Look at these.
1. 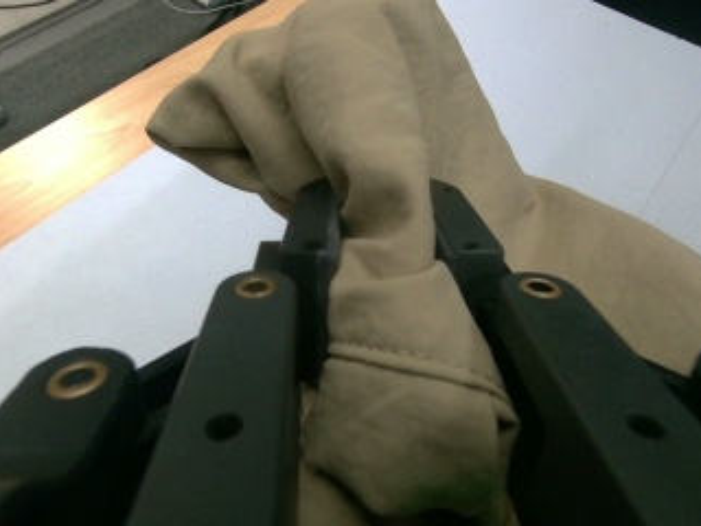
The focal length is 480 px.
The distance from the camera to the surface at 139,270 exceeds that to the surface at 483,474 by 0.218 meters.
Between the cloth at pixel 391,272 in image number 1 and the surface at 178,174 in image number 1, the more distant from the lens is the surface at 178,174 in image number 1.
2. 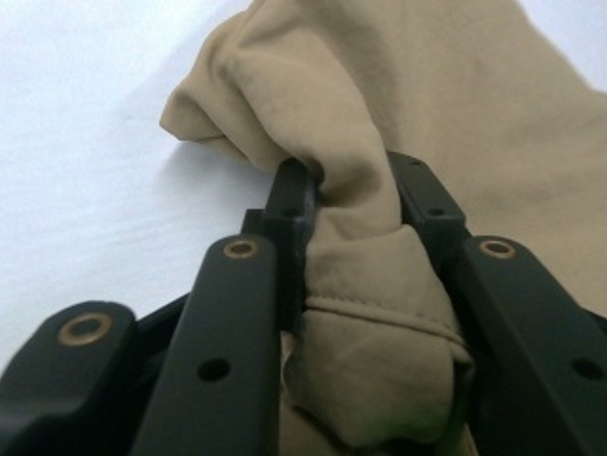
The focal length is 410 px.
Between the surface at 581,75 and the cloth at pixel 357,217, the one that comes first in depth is the cloth at pixel 357,217.
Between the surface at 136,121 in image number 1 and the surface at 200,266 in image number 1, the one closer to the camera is the surface at 200,266 in image number 1.
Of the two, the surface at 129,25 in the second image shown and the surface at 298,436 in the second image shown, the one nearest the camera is the surface at 298,436 in the second image shown.
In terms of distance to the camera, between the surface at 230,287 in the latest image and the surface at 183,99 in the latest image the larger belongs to the surface at 183,99 in the latest image.
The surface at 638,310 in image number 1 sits 0.142 meters from the camera.
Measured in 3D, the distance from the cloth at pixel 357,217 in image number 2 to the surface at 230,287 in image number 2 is 0.032 meters.
